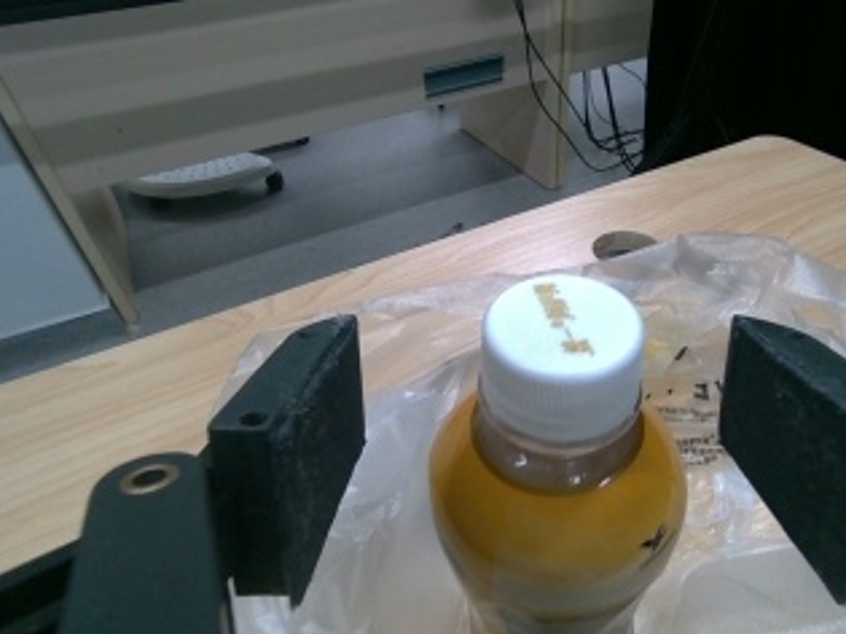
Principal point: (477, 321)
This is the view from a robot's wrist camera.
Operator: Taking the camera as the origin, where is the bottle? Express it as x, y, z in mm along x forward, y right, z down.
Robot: (111, 15, 30)
